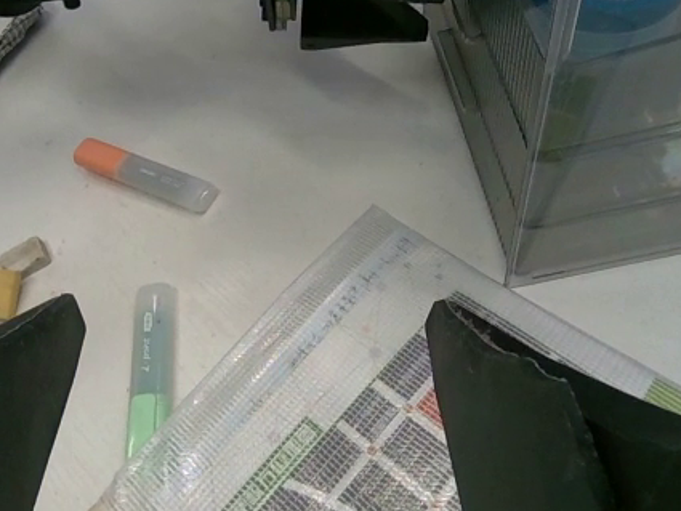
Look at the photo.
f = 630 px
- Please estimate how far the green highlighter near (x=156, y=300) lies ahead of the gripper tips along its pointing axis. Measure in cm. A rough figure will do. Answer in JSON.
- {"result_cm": 14}
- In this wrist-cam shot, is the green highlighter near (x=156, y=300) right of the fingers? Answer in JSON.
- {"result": false}
